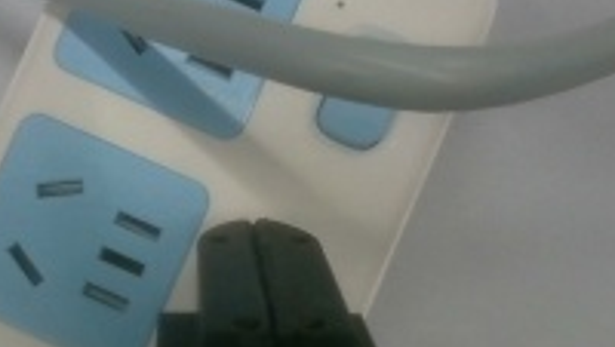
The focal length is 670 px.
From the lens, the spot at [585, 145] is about 0.154 m away.
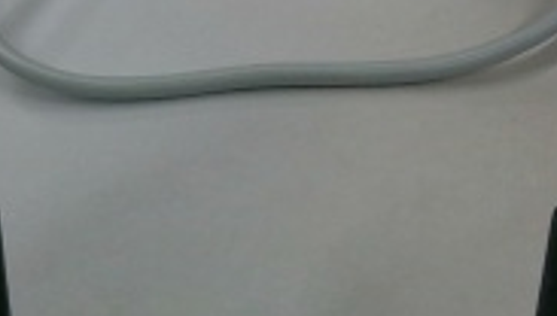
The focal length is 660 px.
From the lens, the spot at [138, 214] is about 0.185 m away.
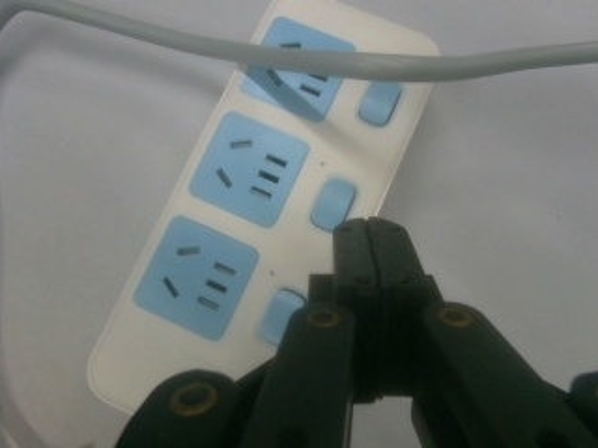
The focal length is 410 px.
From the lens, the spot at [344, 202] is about 0.143 m away.
